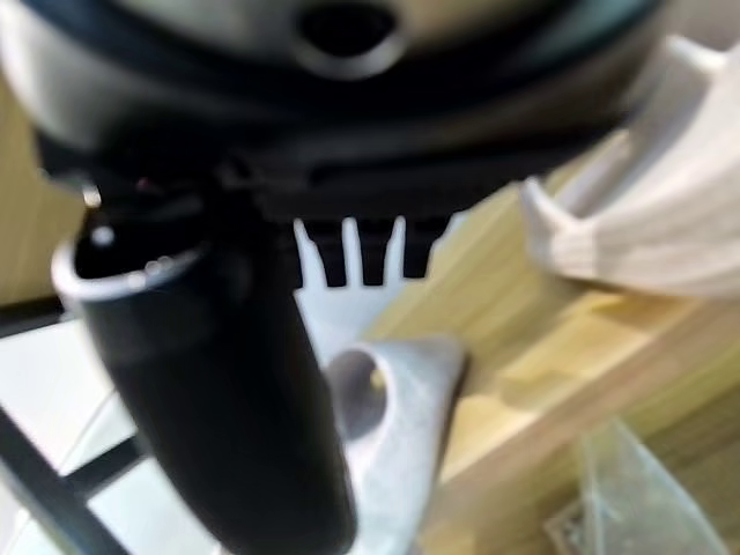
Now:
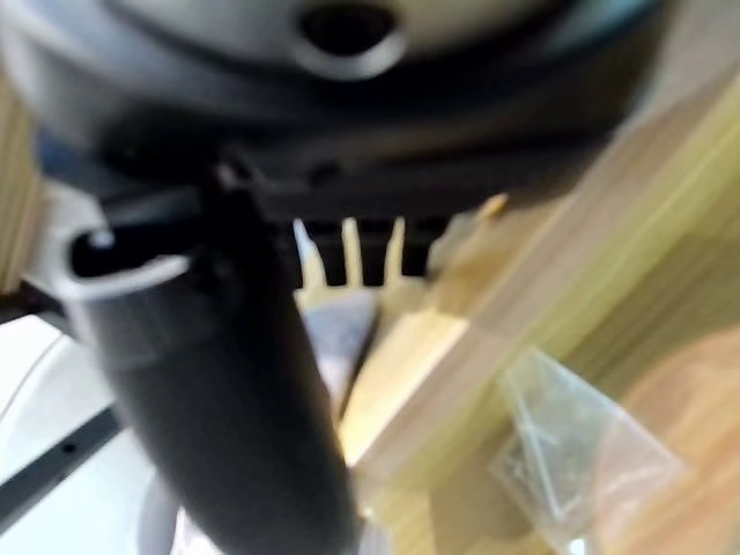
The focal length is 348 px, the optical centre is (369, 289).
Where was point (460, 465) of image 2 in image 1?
[515, 513]
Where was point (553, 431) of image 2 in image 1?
[619, 508]
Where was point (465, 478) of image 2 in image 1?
[518, 527]
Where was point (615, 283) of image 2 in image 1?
[718, 374]
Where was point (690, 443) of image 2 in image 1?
out of view
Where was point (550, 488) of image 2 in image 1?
out of view
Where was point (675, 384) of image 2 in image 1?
out of view
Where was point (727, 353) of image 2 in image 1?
out of view
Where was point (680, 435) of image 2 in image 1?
out of view
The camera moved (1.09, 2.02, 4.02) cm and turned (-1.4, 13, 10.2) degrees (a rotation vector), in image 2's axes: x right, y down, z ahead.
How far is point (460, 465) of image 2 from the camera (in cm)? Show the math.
Same point in image 1: (515, 513)
Lens distortion: small
Without the rotation = (515, 513) rotated by (1.4, -13, -10.2) degrees = (460, 465)
Shift in x = 460 - 460 = 0 px, too small to triangulate
Depth by eye ≈ 37.7 cm
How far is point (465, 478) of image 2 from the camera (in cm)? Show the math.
Same point in image 1: (518, 527)
Lens distortion: small
Without the rotation = (518, 527) rotated by (1.4, -13, -10.2) degrees = (465, 477)
Shift in y = 477 - 478 = -1 px, too small to triangulate
Depth by eye ≈ 36.3 cm
